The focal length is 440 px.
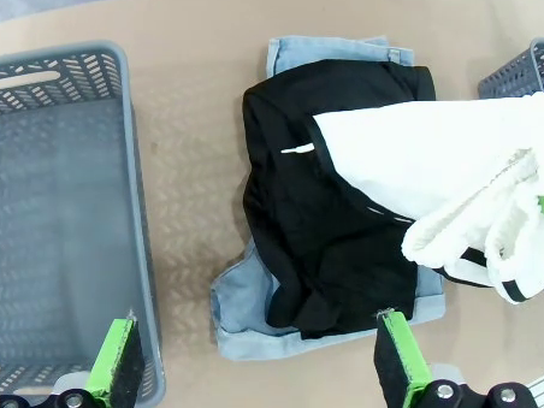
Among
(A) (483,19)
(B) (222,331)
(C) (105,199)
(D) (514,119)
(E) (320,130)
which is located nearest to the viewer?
(D) (514,119)

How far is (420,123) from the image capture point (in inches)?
11.08

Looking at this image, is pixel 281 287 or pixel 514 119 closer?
pixel 514 119

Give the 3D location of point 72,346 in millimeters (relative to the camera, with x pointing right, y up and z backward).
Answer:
(-211, -155, -416)

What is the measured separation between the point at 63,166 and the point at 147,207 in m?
0.102

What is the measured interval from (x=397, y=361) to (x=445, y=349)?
0.449 meters

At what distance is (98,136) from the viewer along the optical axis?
17.06 inches

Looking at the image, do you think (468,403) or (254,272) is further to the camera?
(254,272)

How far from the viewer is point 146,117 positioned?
0.450 metres

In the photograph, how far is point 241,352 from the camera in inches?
16.07

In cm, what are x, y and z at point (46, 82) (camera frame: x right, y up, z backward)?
(-21.5, 11.5, -36.5)

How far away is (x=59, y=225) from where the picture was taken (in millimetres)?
421

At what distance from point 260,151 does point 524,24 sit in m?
0.484

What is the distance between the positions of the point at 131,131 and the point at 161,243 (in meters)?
0.157

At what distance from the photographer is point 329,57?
0.429 metres

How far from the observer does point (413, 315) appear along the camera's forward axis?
0.460 m

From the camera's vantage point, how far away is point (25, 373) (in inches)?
14.79

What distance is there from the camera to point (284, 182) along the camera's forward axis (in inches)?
15.46

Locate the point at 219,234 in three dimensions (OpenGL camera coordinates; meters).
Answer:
(-0.055, -0.032, -0.457)

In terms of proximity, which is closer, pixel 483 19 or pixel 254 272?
pixel 254 272

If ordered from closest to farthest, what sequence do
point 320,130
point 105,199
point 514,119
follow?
point 514,119 < point 320,130 < point 105,199

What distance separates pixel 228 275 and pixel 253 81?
0.704ft

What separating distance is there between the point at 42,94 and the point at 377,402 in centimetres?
51.0
